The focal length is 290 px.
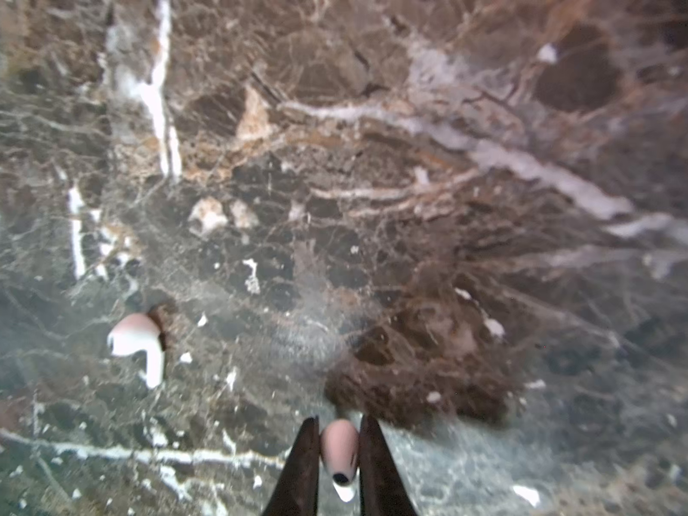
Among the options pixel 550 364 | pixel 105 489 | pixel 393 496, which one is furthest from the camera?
pixel 105 489

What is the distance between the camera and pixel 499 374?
87mm

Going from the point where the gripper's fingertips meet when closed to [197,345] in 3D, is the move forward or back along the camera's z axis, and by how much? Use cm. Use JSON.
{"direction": "forward", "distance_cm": 2.5}

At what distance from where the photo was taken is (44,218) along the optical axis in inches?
5.02

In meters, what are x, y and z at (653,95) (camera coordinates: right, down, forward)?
(0.068, -0.033, 0.066)

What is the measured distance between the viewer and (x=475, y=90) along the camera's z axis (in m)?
0.07

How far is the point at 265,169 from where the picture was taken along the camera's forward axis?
0.09 meters

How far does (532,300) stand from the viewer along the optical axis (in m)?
0.08

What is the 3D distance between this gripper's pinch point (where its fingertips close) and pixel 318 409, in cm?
1.6

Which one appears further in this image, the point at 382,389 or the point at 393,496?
the point at 382,389

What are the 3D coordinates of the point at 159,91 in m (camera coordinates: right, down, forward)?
(-0.063, -0.053, 0.099)

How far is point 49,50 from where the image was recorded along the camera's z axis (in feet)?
0.35

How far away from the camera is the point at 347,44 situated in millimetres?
81

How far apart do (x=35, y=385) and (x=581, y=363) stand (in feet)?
0.84

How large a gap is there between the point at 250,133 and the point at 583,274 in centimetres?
10.2

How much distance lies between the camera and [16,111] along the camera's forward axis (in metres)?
0.12

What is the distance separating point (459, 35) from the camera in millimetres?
74

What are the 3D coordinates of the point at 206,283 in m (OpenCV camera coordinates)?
(-0.053, 0.009, 0.110)

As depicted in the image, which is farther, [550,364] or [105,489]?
[105,489]

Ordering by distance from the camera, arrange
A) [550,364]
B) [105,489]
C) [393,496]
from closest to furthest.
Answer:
[393,496], [550,364], [105,489]

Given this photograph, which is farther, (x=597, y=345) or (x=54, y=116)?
(x=54, y=116)

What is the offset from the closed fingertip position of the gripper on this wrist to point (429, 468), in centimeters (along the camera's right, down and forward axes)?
(3.3, 1.6, 0.7)

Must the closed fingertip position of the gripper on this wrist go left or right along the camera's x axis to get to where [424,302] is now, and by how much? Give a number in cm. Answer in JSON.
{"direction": "right", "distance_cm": 2.8}

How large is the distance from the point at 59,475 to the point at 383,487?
0.23 meters

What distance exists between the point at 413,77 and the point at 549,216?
0.05 m

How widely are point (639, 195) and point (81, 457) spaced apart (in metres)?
0.27

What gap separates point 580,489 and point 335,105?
130mm
